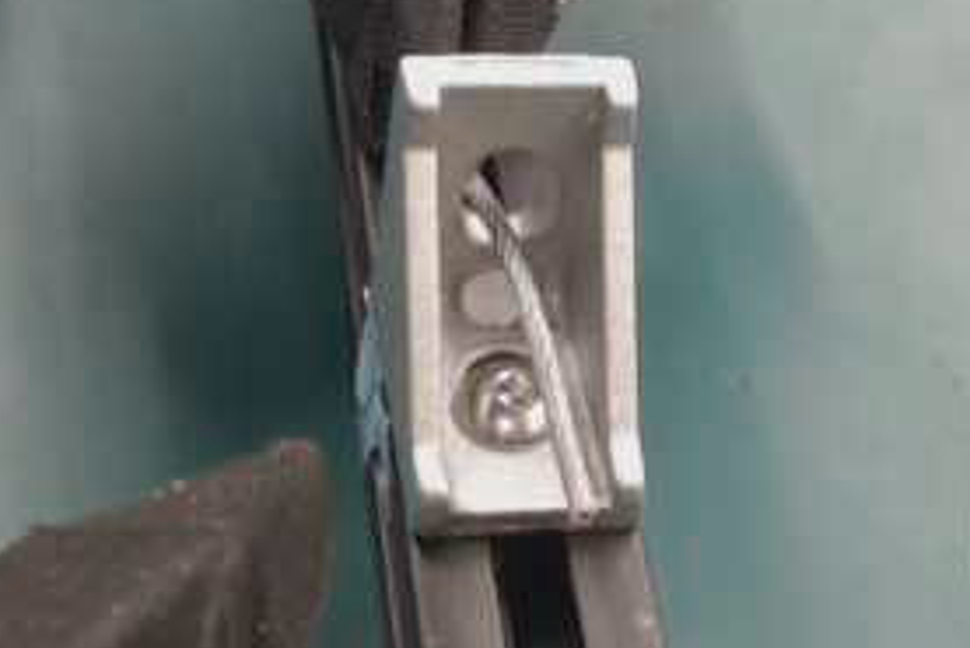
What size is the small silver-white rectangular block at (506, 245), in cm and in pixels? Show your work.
Actual size ≈ 3.8 cm
Edge pixels: (503, 56), (512, 532)
Size in pixels = √((512 − 503)² + (532 − 56)²) = 476 px
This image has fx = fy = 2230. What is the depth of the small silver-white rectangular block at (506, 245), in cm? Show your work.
Depth = focal length × actual size / size in pixels = 2230 × 3.8 / 476 = 17.8 cm
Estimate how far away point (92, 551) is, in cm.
13.8
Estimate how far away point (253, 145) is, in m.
0.26
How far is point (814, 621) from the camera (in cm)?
22.7
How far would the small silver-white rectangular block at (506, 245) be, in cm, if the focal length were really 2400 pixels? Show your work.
Depth = focal length × actual size / size in pixels = 2400 × 3.8 / 476 = 19.2 cm
